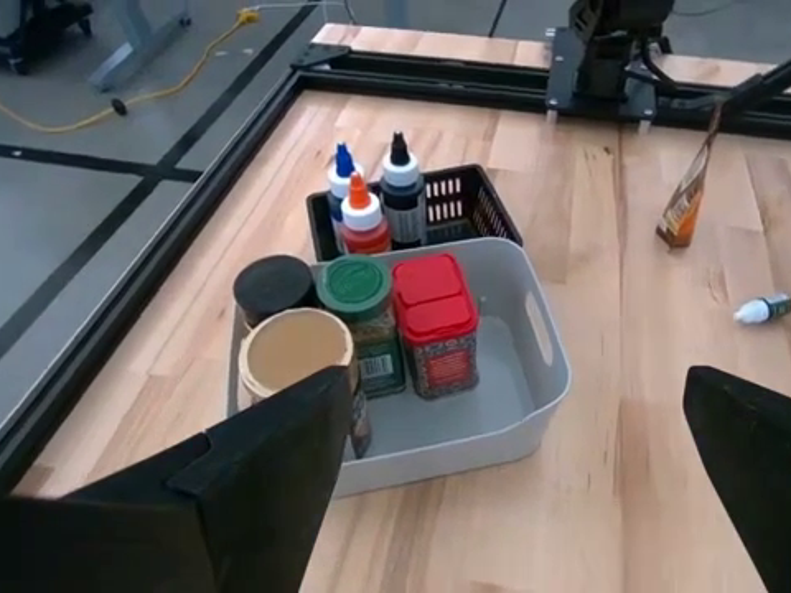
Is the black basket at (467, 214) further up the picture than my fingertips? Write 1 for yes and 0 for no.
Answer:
1
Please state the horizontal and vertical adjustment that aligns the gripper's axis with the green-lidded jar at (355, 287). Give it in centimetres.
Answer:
8.0 centimetres to the left and 4.2 centimetres down
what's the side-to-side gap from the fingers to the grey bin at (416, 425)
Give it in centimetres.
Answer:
5.1 centimetres to the left
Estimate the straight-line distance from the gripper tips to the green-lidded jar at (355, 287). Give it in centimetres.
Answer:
21.6 centimetres
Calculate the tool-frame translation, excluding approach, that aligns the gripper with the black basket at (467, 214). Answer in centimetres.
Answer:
1.8 centimetres to the left and 3.9 centimetres down
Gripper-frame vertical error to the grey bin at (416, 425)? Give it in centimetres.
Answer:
15.2 centimetres down
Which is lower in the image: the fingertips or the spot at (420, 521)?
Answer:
the spot at (420, 521)
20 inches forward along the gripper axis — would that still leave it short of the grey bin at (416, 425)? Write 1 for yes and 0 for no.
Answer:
0
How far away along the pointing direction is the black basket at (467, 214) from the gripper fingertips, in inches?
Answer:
15.8 inches
